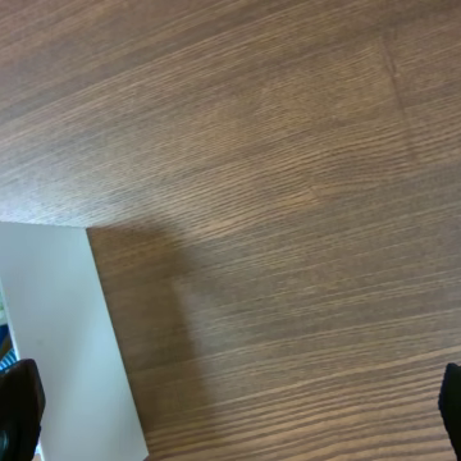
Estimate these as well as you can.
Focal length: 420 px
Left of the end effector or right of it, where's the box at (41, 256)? The box at (41, 256)? left.
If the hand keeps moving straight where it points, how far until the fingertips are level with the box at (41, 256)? Around 169 mm forward.
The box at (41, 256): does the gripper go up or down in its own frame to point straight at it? Shift down.
